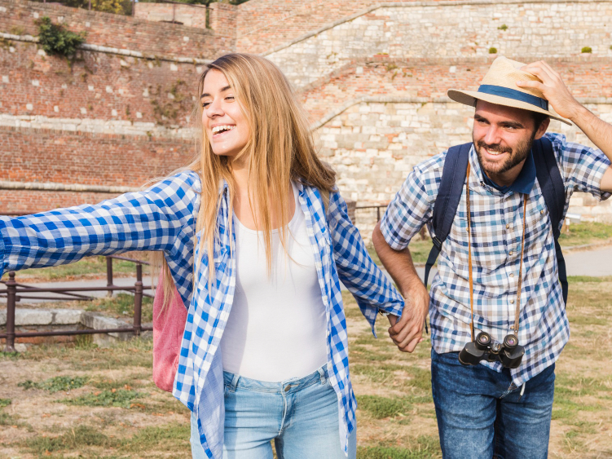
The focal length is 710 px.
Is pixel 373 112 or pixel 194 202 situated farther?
pixel 373 112

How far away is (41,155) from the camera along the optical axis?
19467 millimetres

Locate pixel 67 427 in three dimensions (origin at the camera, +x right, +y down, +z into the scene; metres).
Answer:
(-1.71, 1.42, 5.08)

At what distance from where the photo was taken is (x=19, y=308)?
9294 mm

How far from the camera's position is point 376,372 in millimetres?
6575

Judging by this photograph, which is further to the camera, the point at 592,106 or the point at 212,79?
the point at 592,106

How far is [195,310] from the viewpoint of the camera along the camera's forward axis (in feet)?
7.15

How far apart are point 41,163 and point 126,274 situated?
7.43 metres

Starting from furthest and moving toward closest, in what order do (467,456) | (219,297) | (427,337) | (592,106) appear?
(592,106) → (427,337) → (467,456) → (219,297)

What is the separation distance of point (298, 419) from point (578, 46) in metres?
23.9

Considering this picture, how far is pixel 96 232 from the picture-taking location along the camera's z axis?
1.92m

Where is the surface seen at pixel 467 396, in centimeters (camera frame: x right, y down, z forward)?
(63, 65, 278)

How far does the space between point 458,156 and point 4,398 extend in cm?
455

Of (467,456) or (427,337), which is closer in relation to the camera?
(467,456)

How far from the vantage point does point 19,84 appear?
62.6 ft

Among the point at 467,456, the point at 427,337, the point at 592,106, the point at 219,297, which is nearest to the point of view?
the point at 219,297

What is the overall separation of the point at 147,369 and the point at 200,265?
15.7 ft

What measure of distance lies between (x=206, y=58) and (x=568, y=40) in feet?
38.9

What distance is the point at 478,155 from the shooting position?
8.77 ft

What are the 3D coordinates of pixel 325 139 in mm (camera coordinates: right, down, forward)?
(604, -2799, 22030)

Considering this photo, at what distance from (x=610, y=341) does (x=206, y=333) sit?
6.90 meters

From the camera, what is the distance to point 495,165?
262 centimetres

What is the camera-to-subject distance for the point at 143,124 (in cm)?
2140
